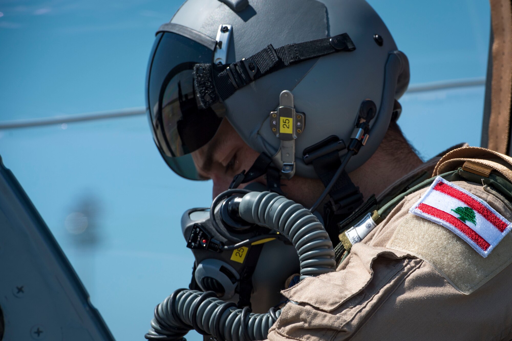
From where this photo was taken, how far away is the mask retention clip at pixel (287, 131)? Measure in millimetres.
766 mm
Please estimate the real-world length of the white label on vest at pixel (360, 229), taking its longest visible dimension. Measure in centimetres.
3.1 cm
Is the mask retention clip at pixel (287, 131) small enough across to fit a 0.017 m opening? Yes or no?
no
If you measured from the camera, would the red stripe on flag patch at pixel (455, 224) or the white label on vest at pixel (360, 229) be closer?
the red stripe on flag patch
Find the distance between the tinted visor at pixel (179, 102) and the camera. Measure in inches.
31.4 in
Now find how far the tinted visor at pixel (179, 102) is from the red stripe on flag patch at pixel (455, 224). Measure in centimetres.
33.5 cm
